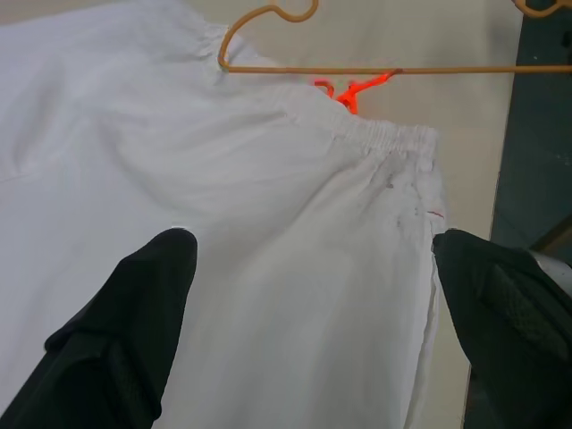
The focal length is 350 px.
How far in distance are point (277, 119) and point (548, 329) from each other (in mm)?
209

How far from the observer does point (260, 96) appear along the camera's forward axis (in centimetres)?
25.6

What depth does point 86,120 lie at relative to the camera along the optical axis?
23.1 centimetres

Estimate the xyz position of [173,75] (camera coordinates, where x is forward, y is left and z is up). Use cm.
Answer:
(26.6, 8.5, 10.6)

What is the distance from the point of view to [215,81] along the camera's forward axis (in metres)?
0.26

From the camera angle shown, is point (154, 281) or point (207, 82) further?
point (207, 82)

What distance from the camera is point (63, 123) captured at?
0.751ft

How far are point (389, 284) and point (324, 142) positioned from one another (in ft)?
0.34

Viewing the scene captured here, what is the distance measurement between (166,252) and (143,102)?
0.20 meters

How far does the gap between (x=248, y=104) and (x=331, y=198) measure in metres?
0.10

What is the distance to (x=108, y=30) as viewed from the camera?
0.943 feet

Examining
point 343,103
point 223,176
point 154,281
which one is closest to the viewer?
point 154,281

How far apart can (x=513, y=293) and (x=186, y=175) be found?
18.5 centimetres

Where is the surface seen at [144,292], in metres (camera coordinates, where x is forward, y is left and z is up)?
(0.068, 0.027, -0.015)

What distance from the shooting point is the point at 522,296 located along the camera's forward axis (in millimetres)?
64

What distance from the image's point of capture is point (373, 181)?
0.713 feet

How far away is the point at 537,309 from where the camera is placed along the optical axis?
61mm

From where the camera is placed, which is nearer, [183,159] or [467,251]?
[467,251]

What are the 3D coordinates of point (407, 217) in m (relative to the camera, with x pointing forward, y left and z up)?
(0.199, -0.068, -0.001)

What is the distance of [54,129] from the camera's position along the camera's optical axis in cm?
22.6

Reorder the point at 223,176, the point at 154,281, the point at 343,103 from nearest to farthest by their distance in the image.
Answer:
the point at 154,281 < the point at 223,176 < the point at 343,103

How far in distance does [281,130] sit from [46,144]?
150mm
